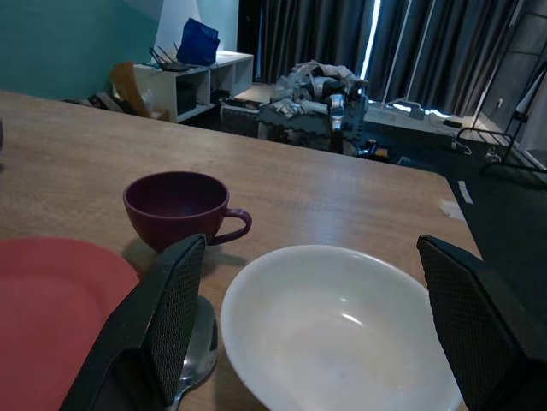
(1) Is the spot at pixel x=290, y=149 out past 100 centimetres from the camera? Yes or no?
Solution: no
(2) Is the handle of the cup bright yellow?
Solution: No, the cup's handle is dark maroon, like the rest of the cup.
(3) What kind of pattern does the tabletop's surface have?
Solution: Light brown wood grain
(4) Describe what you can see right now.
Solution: A wooden table holds a white bowl, a dark maroon cup, a red plate and a metal spoon between my black gripper fingers, with a shelf, a cluttered pile and dark curtains in the room behind.
